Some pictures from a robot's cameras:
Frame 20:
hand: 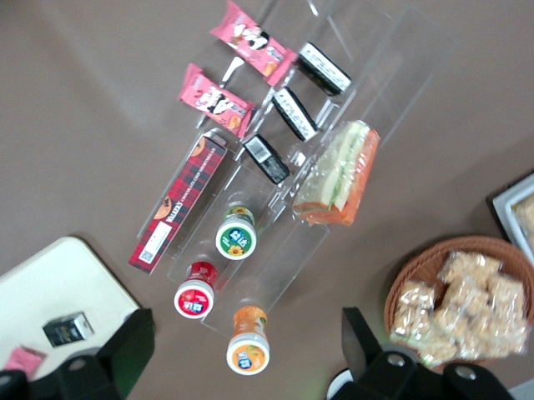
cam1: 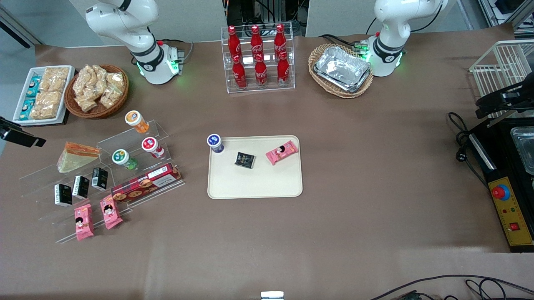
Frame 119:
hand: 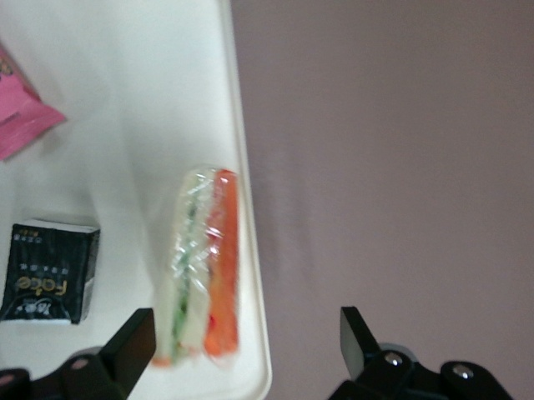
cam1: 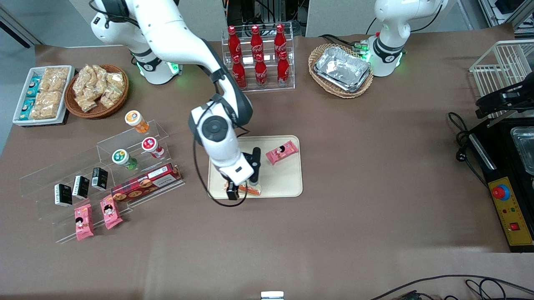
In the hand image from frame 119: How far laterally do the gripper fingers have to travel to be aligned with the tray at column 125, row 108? 106 millimetres to the left.
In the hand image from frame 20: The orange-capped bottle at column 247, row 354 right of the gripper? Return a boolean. False
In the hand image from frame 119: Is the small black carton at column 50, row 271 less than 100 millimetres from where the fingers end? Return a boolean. False
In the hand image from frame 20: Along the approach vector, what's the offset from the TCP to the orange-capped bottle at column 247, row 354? ~231 millimetres.
